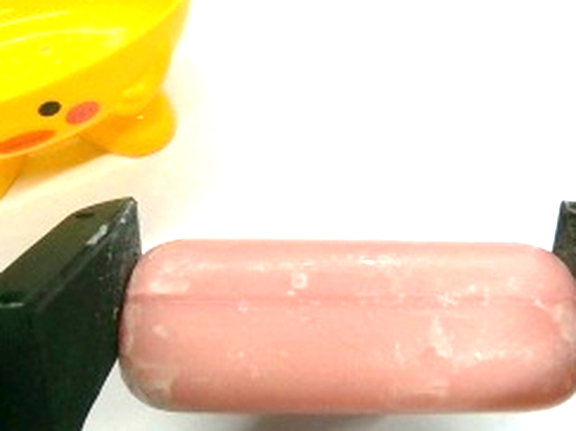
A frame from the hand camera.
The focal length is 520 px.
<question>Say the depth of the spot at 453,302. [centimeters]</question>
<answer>~7.8 cm</answer>
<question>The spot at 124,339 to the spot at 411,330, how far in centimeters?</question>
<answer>~4.4 cm</answer>
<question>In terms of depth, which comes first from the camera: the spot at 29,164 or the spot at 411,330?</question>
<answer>the spot at 411,330</answer>
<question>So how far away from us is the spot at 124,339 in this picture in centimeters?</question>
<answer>~8.0 cm</answer>
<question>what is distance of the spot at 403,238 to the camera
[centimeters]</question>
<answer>~17.2 cm</answer>
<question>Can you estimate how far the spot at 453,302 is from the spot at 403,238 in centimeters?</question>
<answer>~9.5 cm</answer>
